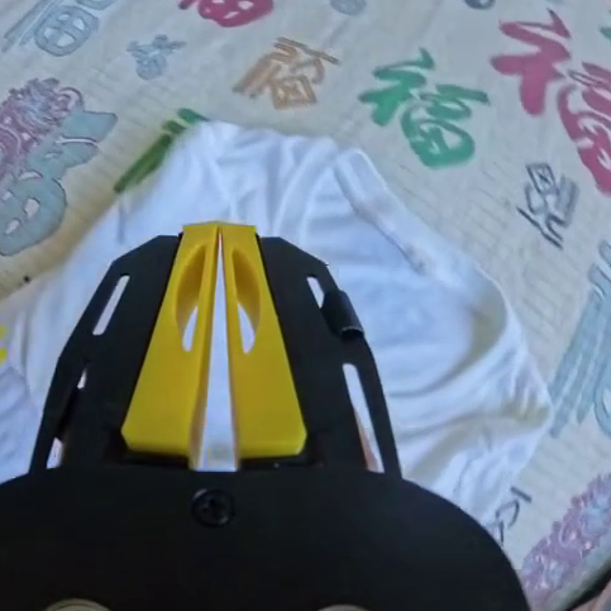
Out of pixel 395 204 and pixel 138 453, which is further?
pixel 395 204

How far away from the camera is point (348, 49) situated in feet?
0.796

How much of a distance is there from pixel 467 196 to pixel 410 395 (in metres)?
0.138

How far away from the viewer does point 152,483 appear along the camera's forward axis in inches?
1.97

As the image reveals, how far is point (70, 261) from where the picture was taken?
21.5cm

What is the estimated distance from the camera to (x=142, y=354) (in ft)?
0.234

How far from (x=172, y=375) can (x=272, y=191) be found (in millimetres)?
182

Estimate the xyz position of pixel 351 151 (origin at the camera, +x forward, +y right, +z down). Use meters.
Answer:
(0.224, 0.034, -0.100)

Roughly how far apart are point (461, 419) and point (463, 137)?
19.5 centimetres

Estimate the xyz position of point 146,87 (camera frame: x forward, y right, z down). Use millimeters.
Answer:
(231, -125, -176)

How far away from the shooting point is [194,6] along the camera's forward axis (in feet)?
0.792

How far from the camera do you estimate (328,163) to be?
0.742 feet

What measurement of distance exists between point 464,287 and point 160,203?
0.702ft

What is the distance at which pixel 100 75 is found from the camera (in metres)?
0.229

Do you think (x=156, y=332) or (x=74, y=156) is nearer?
(x=156, y=332)

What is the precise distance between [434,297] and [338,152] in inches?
4.47

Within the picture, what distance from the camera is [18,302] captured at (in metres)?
0.211

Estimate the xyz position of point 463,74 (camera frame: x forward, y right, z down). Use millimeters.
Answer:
(246, 144, -180)

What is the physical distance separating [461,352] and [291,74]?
0.235m

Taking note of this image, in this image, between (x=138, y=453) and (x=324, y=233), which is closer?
(x=138, y=453)

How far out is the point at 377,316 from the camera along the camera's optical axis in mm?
225
